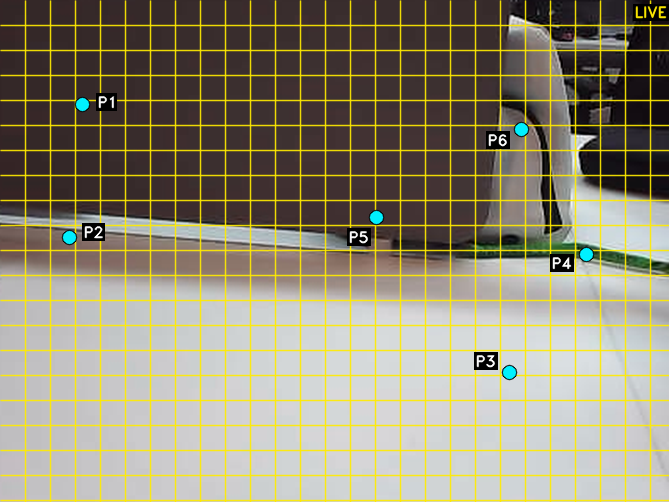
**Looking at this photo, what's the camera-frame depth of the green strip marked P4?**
Depth: 29.5 inches.

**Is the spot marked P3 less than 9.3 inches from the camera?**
No.

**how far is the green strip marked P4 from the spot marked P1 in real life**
Looks like 19.9 inches.

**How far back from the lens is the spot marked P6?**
Close to 29.1 inches.

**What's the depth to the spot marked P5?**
About 28.3 inches.

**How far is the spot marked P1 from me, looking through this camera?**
Somewhere near 28.6 inches.

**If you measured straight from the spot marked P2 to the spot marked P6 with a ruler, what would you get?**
They're about 17.9 inches apart.

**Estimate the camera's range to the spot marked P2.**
Approximately 30.1 inches.

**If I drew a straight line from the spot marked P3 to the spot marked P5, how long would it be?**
9.6 inches or so.

